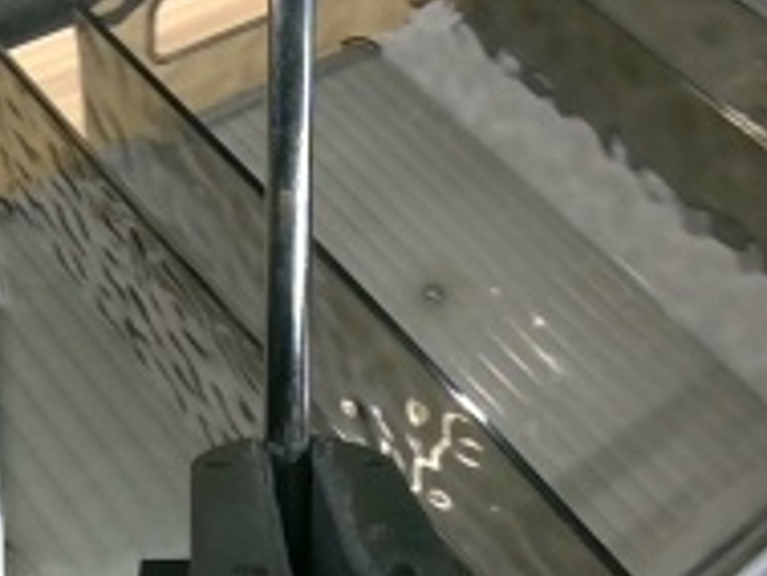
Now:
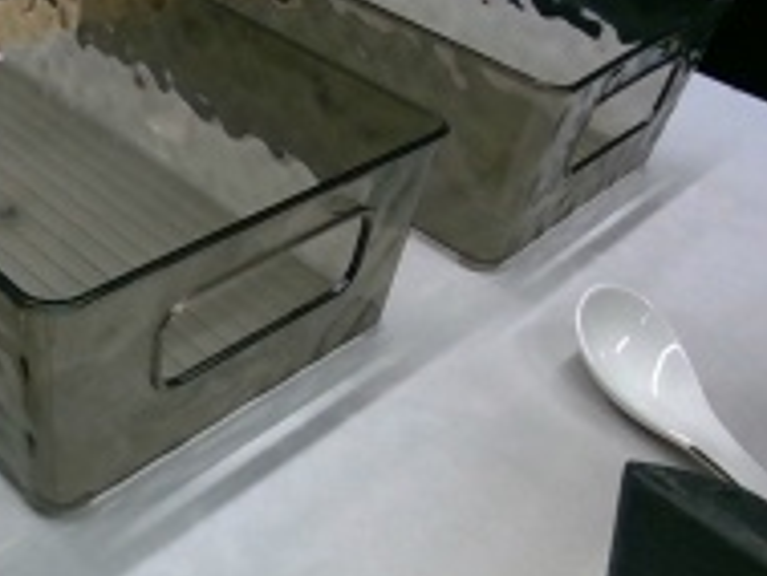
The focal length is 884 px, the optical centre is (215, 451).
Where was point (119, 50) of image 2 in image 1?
[557, 103]
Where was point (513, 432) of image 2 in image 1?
out of view
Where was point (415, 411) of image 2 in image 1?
out of view
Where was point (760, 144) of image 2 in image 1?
out of view
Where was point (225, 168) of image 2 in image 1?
[662, 256]
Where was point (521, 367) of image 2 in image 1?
out of view
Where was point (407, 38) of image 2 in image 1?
out of view
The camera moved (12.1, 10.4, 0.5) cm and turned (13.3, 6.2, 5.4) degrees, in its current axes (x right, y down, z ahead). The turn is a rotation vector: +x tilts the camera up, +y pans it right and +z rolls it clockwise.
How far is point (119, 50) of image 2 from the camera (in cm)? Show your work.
Match in image 1: (557, 103)
Lens distortion: small
With the camera's turn undone = (557, 103) rotated by (-13.3, -6.2, -5.4) degrees = (412, 308)
Parallax in x = 412 - 119 = 293 px
Pixels from centre = 412 - 215 = 197 px
Depth = (focal length · move right - pixels from centre · move ahead) / parallax = (884 · 12.1 - 197 · 0.5) / 293 = (10696.4 - 98.5) / 293 = 10597.9 / 293 = 36.2 cm
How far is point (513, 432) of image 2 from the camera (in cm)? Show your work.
Match in image 1: out of view, so can't triangulate
Depth by eye ≈ 29.1 cm
